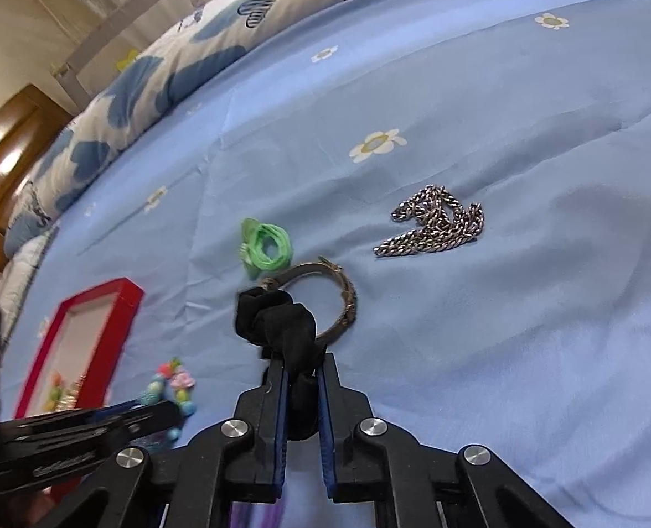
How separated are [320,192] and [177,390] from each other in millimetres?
181

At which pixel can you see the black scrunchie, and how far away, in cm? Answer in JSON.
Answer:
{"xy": [278, 323], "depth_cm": 12.0}

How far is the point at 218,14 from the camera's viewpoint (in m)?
0.641

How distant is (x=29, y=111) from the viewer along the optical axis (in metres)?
1.061

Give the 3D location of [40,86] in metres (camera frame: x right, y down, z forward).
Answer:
(-1.460, -0.962, 1.129)

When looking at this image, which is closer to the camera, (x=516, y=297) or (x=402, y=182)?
(x=516, y=297)

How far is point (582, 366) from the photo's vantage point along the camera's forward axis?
110 mm

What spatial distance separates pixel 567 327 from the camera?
0.124 meters

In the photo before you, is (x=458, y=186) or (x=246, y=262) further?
(x=246, y=262)

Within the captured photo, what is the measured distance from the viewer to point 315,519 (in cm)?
12.3

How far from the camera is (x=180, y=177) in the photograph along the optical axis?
17.01 inches

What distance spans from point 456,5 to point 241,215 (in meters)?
0.474

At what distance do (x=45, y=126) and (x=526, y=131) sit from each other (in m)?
1.854

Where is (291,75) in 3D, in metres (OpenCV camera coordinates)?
(-0.047, -0.292, 0.468)

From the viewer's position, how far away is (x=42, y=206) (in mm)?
760

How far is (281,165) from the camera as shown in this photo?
315mm

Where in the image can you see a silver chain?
(435, 221)

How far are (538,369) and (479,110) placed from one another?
20.5 cm

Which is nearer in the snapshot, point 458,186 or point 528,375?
point 528,375

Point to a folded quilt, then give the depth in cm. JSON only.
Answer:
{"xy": [292, 11], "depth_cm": 59.6}
